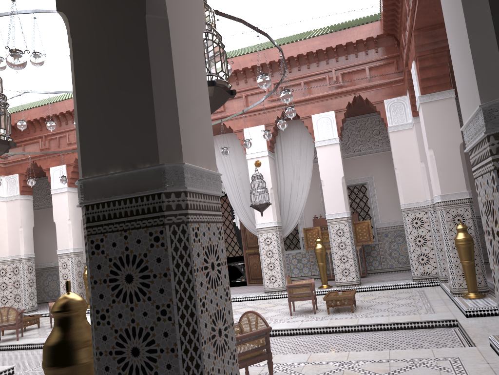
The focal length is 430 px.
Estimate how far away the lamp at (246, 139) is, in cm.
392.8
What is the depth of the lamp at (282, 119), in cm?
338.2
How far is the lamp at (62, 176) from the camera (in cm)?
458.0
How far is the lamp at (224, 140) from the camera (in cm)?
414.9
